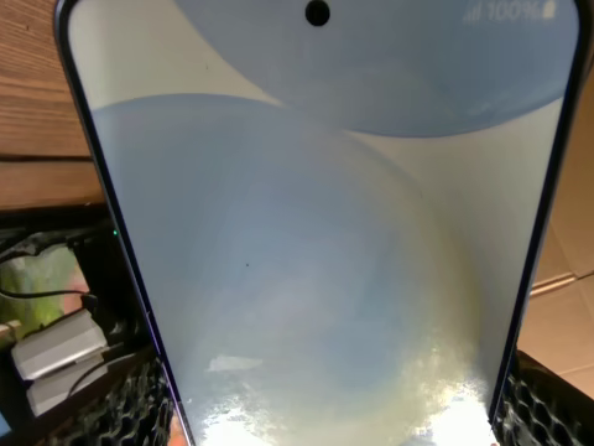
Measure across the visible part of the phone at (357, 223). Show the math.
Actual size ≈ 7.5 cm
Endpoints: (116, 223), (545, 223)
Size in the image = 545 - 116 = 429 px
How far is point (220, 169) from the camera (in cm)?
6.6
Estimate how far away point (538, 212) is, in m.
0.068
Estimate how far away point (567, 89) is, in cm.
5.9
